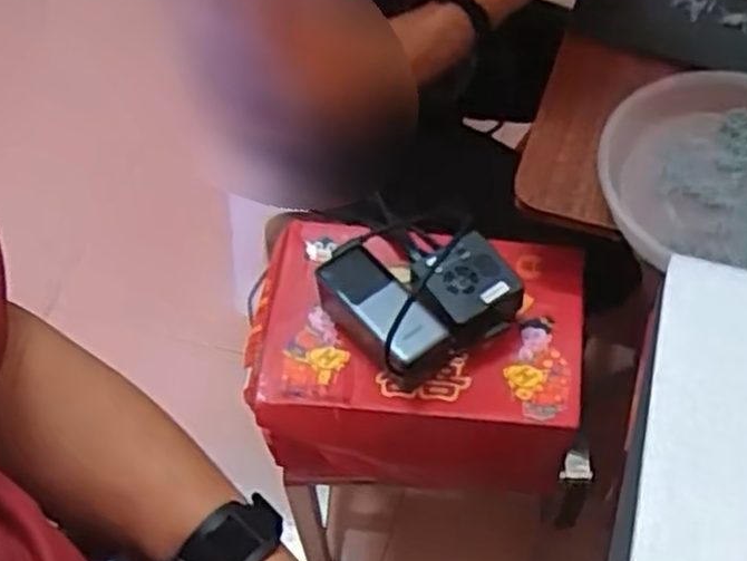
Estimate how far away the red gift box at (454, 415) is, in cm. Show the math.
Opposite edges: (245, 356), (583, 356)
Actual span ≈ 32.8 cm
Span in pixels = 583 - 245 = 338 px
Focal length ≈ 860 px
Distance = focal length × actual span / span in pixels = 860 × 32.8 / 338 = 83.5 cm
